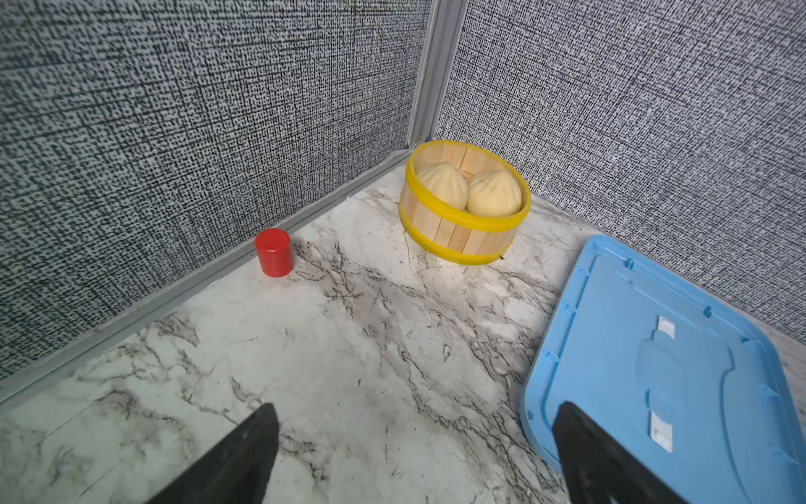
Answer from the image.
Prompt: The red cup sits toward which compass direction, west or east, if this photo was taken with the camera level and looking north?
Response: west

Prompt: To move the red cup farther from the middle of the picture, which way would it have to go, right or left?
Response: left

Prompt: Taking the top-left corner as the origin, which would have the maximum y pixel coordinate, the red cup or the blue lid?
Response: the blue lid

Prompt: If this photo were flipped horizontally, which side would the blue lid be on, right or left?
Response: left

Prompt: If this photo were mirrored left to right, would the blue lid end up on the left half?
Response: yes

